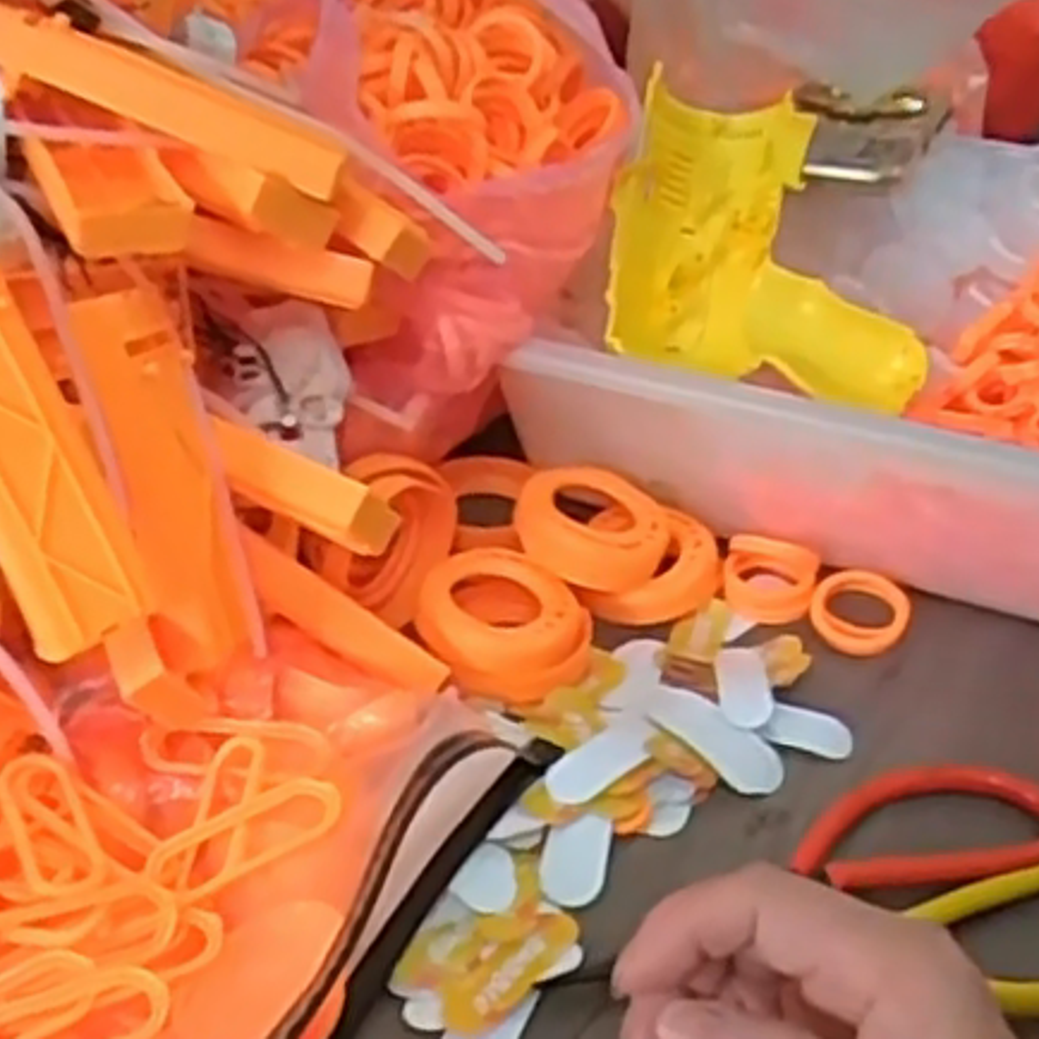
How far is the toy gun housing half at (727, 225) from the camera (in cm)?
55.8
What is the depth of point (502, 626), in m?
0.483
